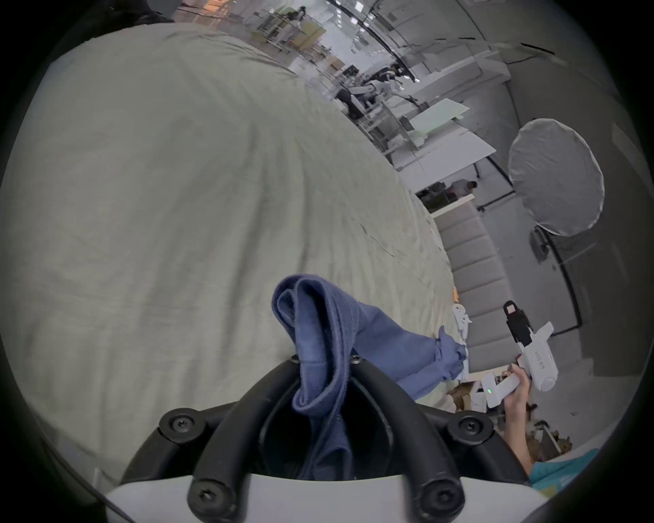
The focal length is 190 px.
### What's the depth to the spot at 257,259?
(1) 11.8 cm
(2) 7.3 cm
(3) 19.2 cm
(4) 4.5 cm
3

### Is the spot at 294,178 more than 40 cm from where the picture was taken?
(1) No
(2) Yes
1

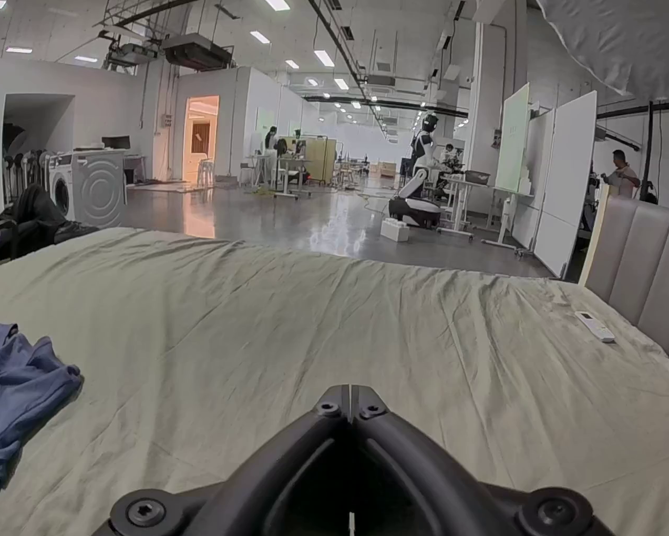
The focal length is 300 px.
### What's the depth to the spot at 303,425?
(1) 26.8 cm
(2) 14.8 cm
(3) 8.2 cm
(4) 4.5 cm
3

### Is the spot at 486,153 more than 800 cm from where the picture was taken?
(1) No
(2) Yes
1

